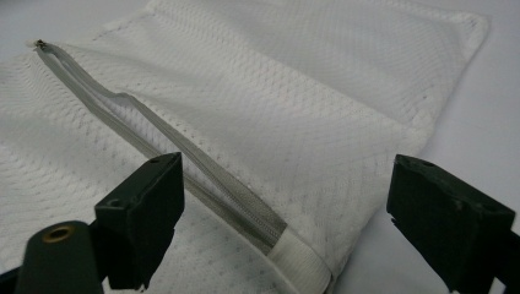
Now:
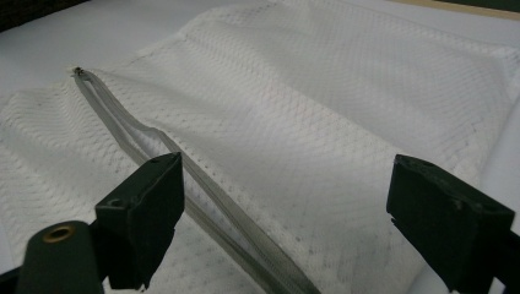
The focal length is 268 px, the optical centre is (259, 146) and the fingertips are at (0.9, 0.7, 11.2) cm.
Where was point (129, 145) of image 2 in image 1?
[98, 108]
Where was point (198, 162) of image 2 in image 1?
[176, 126]
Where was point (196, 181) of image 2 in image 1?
[179, 148]
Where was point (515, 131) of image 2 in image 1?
[467, 85]
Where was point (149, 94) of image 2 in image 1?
[118, 65]
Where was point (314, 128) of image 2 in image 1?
[284, 90]
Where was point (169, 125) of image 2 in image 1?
[140, 92]
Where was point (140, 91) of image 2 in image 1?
[109, 62]
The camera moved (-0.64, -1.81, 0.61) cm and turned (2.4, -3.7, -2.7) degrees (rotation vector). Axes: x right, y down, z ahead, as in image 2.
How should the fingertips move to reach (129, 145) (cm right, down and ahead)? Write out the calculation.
In image 1: (98, 108)
Lens distortion: small
With the camera's turn undone = (98, 108) rotated by (-2.4, 3.7, 2.7) degrees = (123, 114)
Disparity in y = 114 - 145 = -31 px
Pixels from centre = 114 - 146 = -32 px
Depth = (focal length * move down - pixels from centre * move ahead) / disparity = (268 * (-1.81) - (-32) * 0.61) / (-31) = (-485.08 - (-19.52)) / (-31) = -465.56 / (-31) = 15.0 cm
Right of the camera = (x - centre x) * depth / focal length = (129 - 259) * 15.0 / 268 = -7.3 cm
Down from the camera = (y - centre y) * depth / focal length = (145 - 146) * 15.0 / 268 = -0.1 cm
Offset = (right, down, depth) - fingertips = (-7.3, -0.1, 15.0) - (0.9, 0.7, 11.2) = (-8.2, -0.8, 3.8) cm
Is that point where the fingertips would close? no
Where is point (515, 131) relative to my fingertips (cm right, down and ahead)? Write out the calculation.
In image 1: (467, 85)
Lens distortion: small
With the camera's turn undone = (467, 85) rotated by (-2.4, 3.7, 2.7) degrees = (497, 104)
Disparity in y = 104 - 131 = -27 px
Pixels from centre = 104 - 146 = -42 px
Depth = (focal length * move down - pixels from centre * move ahead) / disparity = (268 * (-1.81) - (-42) * 0.61) / (-27) = (-485.08 - (-25.62)) / (-27) = -459.46 / (-27) = 17.0 cm
Right of the camera ~ 16.4 cm
Down from the camera ~ -1.0 cm
Offset = (right, down, depth) - fingertips = (16.4, -1.0, 17.0) - (0.9, 0.7, 11.2) = (15.5, -1.7, 5.8) cm
Is that point where the fingertips would close? no
